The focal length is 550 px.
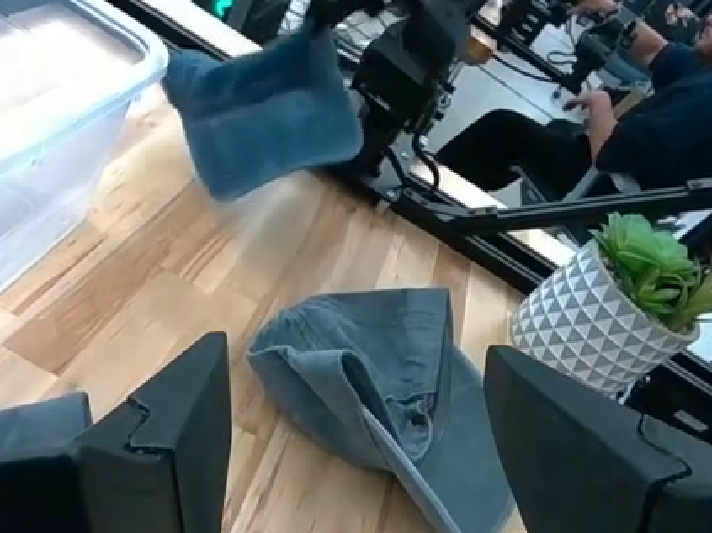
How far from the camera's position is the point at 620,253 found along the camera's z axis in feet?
1.693

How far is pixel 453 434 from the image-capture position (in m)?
0.428

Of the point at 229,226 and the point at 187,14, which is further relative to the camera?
the point at 187,14

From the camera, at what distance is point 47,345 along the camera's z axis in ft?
1.107

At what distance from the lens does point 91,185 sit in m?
0.384

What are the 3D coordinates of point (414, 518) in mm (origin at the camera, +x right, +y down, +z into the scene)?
(41, 178, 381)

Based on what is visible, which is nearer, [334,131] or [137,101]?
[334,131]

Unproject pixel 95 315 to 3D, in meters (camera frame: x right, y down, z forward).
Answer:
(-0.178, 0.033, 0.367)

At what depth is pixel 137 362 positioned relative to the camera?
14.15 inches

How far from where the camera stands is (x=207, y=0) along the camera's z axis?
2.007 metres

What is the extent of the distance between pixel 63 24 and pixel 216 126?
117mm

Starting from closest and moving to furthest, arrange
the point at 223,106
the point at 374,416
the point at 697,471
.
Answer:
the point at 697,471, the point at 374,416, the point at 223,106

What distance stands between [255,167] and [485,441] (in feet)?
0.922

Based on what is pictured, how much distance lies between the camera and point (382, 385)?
441 millimetres

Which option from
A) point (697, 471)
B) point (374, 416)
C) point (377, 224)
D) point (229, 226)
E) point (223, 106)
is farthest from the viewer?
point (377, 224)

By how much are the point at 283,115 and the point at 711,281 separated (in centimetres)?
40.3

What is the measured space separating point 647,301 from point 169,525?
0.518m

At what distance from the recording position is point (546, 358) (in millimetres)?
554

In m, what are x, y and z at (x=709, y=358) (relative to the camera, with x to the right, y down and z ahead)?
(0.487, 0.128, 0.751)

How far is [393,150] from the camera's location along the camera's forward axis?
25.78 inches

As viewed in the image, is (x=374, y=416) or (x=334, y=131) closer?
(x=374, y=416)

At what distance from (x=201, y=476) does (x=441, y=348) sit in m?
0.381

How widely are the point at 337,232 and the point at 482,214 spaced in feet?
0.667
